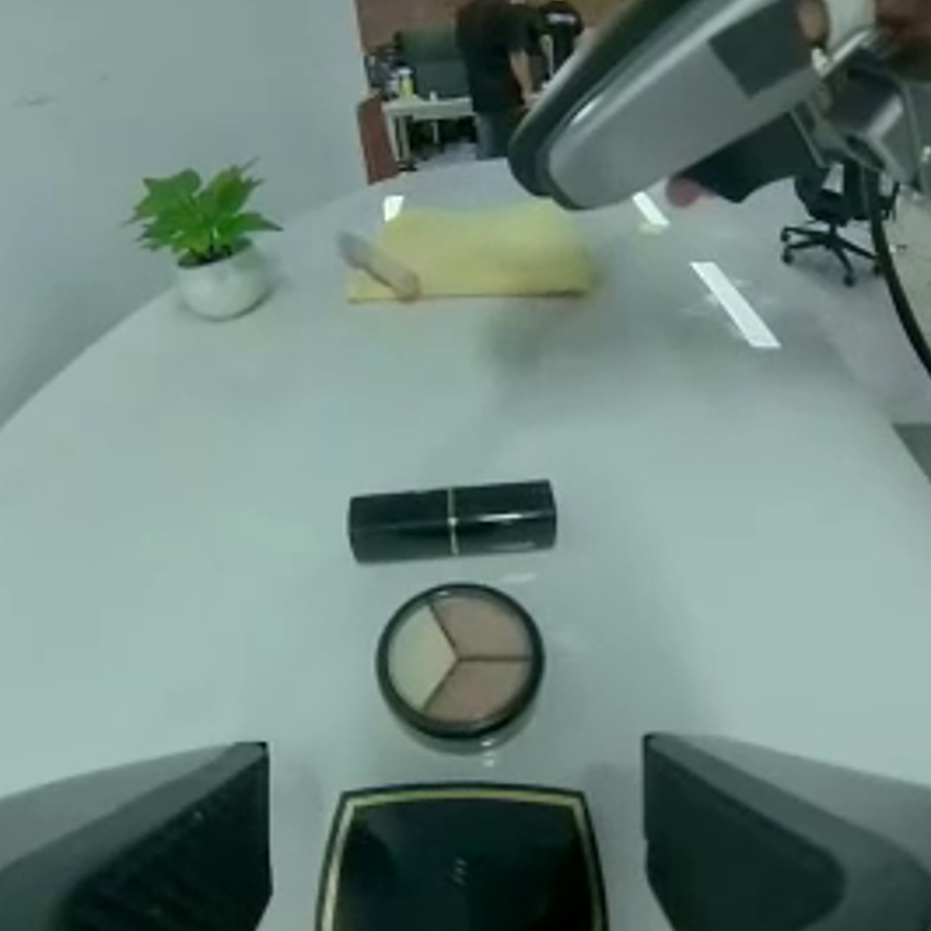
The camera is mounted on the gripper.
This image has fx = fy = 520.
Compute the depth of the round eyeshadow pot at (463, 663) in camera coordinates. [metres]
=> 0.149 m.
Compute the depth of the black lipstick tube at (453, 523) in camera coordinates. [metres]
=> 0.180 m.
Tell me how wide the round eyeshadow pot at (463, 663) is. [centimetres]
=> 4.7 cm.
